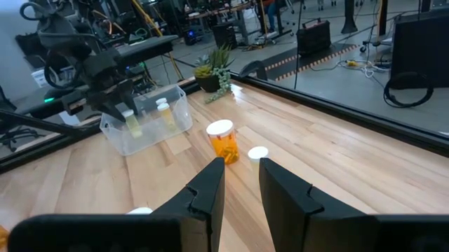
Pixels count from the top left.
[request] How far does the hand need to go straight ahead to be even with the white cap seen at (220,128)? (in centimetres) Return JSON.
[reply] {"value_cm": 25.6}
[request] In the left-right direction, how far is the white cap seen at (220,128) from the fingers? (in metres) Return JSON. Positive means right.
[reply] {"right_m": -0.016}
